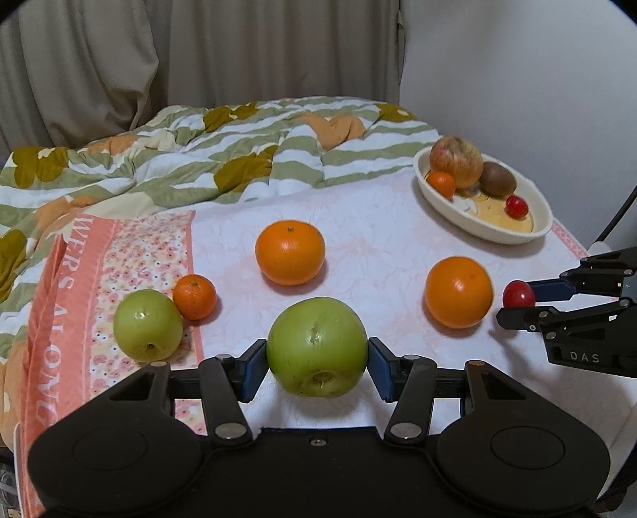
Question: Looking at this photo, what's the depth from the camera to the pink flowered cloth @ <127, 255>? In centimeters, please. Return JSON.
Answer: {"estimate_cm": 27.5}

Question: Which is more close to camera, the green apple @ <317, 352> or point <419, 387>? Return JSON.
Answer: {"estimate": "point <419, 387>"}

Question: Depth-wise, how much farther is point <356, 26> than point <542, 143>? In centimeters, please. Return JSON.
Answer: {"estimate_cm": 36.4}

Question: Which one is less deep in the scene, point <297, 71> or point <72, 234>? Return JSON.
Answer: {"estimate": "point <72, 234>"}

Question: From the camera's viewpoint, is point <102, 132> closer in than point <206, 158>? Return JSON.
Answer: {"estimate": false}

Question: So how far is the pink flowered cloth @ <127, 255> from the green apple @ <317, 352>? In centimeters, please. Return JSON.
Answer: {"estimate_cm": 26.1}

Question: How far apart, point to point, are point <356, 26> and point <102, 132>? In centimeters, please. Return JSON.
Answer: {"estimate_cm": 125.4}

